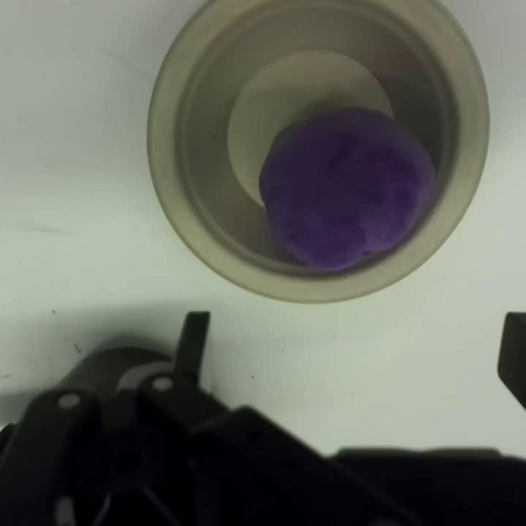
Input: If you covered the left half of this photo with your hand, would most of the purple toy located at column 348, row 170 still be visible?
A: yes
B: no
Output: A: yes
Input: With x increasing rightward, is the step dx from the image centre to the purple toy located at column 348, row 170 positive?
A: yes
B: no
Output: A: yes
